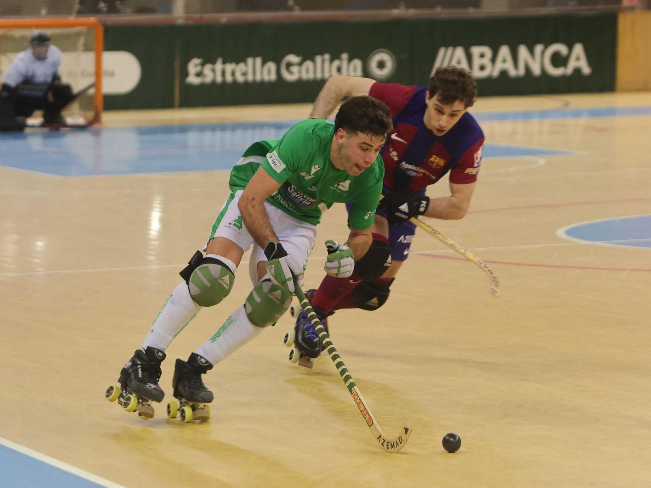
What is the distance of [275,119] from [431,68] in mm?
9267

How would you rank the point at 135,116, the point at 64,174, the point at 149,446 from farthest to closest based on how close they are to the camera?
the point at 135,116 → the point at 64,174 → the point at 149,446

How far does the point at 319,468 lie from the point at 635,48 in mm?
45273

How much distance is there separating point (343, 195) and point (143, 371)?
1399 mm

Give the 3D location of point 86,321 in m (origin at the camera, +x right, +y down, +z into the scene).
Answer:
(-1.49, 0.48, 14.34)

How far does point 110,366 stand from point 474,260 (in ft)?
12.0

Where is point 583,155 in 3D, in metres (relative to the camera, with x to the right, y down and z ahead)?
(3.64, -1.24, 32.27)

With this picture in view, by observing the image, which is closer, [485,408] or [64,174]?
[485,408]

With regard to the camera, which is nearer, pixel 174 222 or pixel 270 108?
pixel 174 222

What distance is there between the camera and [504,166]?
30494mm

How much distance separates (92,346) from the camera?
13.1 metres

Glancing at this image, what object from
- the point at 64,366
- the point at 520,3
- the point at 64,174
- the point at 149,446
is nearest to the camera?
the point at 149,446

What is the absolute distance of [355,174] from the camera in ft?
35.1

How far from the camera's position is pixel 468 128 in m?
13.7

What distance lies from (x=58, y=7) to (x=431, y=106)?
1283 inches

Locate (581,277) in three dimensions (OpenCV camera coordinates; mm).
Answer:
(1923, 250, 17230)

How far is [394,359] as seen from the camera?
13015mm

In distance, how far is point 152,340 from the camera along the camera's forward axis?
10658 mm

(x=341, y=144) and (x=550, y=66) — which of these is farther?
(x=550, y=66)

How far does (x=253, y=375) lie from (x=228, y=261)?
5.50 ft

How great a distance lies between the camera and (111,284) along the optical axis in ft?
53.9

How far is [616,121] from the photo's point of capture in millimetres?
41206

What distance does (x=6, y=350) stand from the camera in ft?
42.3
